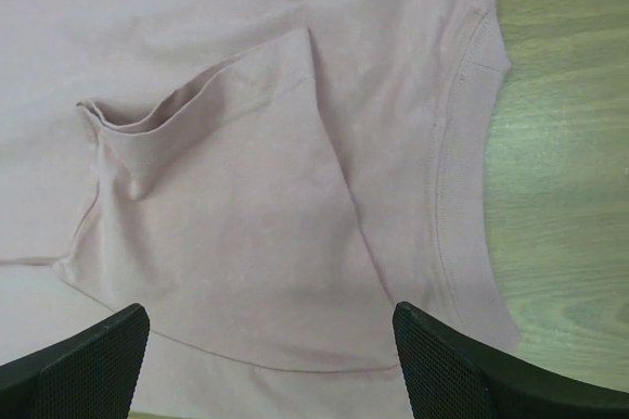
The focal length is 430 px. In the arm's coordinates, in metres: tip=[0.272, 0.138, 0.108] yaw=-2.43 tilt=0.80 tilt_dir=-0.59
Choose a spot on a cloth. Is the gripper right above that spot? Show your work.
Cloth: pixel (264, 176)
Spot straight below the gripper: (318, 274)
Error right in the picture ~ -0.030 m
Error up in the picture ~ 0.055 m
Picture right, in the arm's axes = (cos(yaw), sin(yaw)) = (cos(-2.43), sin(-2.43)) = (-0.757, -0.653)
Picture up, in the arm's axes = (-sin(yaw), cos(yaw)) = (0.653, -0.757)
Move = error right * picture right + error up * picture up = -0.030 * (-0.757, -0.653) + 0.055 * (0.653, -0.757) = (0.059, -0.022) m
Target = tip + move = (0.272, 0.138) + (0.059, -0.022) = (0.331, 0.116) m
Distance to move = sqrt(0.059**2 + (-0.022)**2) = 0.063 m
Lined up (within 0.02 m)? 0.063 >= 0.02, so no
